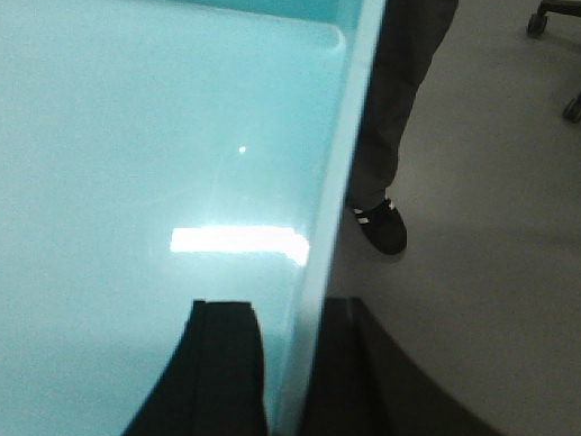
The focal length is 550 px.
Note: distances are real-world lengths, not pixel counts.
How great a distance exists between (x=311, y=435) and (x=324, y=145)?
147 millimetres

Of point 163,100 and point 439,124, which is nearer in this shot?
point 163,100

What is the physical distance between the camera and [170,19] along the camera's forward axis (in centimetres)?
21.1

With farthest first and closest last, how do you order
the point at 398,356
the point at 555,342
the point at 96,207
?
the point at 555,342 → the point at 96,207 → the point at 398,356

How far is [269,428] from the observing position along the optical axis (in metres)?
0.087

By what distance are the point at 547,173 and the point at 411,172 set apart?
1.074 ft

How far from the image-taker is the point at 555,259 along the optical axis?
1300mm

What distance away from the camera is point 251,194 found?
19.1 cm

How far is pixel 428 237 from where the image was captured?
134.1cm

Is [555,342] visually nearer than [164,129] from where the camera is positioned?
No

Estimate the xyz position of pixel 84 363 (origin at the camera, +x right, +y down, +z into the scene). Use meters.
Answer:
(-0.065, 0.046, 0.177)

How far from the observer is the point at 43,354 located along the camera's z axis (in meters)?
0.177

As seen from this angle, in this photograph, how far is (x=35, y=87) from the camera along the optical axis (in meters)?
0.187

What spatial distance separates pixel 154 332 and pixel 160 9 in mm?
120

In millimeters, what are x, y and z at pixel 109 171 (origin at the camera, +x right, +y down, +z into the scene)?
(-61, -16, 186)

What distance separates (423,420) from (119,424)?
13.2 cm

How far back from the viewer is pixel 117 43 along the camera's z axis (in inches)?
7.87

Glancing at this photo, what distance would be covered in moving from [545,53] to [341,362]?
72.03 inches

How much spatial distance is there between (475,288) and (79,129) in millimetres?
1189

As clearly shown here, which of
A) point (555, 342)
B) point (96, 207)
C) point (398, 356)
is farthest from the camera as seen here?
point (555, 342)

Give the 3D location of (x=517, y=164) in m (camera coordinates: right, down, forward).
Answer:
(0.572, -0.136, 1.427)

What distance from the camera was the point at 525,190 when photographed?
1.379 meters

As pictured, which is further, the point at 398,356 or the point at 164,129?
the point at 164,129
